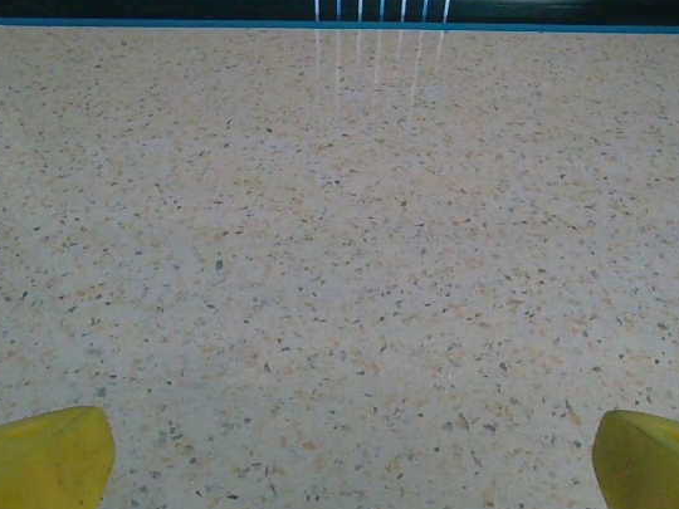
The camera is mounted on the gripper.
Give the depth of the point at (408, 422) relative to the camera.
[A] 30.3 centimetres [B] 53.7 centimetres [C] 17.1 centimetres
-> [C] 17.1 centimetres
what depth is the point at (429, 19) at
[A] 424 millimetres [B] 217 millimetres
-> [A] 424 millimetres
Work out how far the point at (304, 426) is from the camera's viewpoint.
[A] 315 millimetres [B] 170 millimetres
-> [B] 170 millimetres
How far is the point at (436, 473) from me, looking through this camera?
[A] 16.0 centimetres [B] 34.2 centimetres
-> [A] 16.0 centimetres
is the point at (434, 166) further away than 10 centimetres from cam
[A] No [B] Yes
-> [B] Yes
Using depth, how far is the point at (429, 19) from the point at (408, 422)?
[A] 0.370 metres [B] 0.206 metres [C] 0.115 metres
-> [A] 0.370 metres
